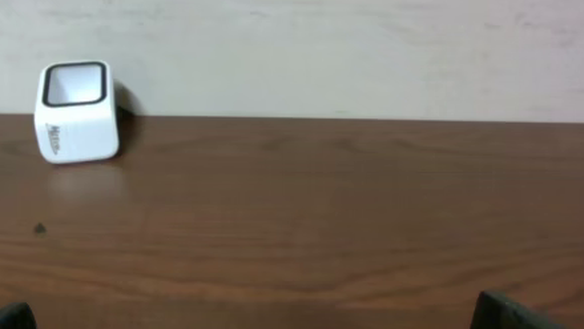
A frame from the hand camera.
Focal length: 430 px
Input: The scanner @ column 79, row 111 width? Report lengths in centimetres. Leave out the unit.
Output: 9.1
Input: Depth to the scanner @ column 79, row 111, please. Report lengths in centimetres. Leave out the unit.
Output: 46.9
